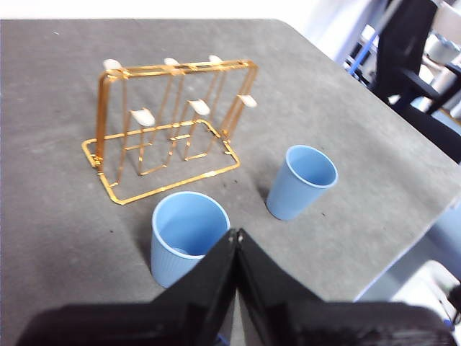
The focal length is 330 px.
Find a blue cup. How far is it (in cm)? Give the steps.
Location: (307, 173)
Edges: (266, 204), (325, 155)
Size in pixels = √((325 - 266)² + (204 - 155)²) = 77 px
Physical size ≈ 12.3 cm
Depth = focal length × physical size / size in pixels = 330 × 12.3 / 77 = 52.7 cm
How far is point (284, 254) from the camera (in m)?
0.491
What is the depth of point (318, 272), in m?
0.488
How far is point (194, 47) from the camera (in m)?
0.801
